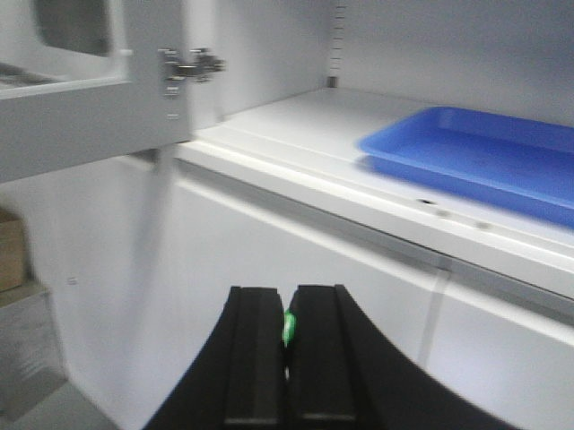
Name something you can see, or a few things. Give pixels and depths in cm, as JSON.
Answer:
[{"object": "blue tray", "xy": [475, 148], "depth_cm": 60.7}]

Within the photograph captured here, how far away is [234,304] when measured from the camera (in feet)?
0.359

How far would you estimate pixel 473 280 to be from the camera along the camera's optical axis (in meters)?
0.428

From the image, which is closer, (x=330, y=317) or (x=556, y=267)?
(x=330, y=317)

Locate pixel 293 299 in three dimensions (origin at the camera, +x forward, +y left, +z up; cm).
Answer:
(11.8, -0.2, -2.6)

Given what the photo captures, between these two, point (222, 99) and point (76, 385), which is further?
point (76, 385)

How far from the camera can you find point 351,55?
91.9 centimetres

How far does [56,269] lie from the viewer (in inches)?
44.72

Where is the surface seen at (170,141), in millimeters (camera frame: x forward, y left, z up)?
(633, 165, 85)

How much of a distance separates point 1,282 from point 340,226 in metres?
1.112

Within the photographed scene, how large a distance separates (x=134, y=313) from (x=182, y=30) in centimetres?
59.3

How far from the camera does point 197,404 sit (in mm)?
74

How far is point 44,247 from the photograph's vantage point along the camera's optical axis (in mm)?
1138

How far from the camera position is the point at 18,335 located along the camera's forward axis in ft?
4.018

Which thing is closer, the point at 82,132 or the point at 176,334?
the point at 82,132

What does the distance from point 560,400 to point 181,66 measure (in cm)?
56.9

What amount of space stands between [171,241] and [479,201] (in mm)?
482

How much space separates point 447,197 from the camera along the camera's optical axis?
47.0 centimetres
